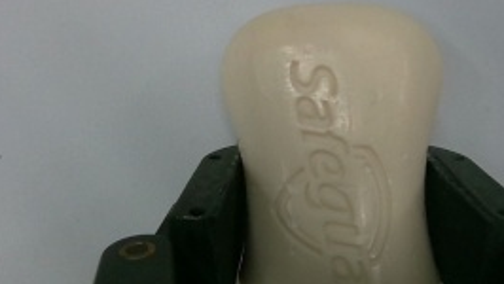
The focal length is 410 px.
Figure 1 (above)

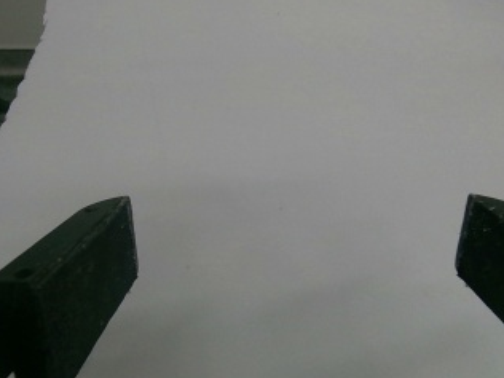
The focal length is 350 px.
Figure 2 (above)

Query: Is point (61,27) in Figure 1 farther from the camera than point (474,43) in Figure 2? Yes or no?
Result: no
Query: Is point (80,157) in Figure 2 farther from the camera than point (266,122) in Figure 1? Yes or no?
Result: yes
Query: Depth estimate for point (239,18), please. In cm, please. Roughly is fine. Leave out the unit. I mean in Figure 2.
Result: 35
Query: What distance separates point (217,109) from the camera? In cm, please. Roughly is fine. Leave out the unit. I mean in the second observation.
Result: 24
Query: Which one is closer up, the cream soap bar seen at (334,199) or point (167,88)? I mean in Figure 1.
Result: cream soap bar seen at (334,199)
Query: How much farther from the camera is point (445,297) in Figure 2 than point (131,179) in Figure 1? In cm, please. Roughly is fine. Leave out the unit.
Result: 4
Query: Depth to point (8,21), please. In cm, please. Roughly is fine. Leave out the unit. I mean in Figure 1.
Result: 13
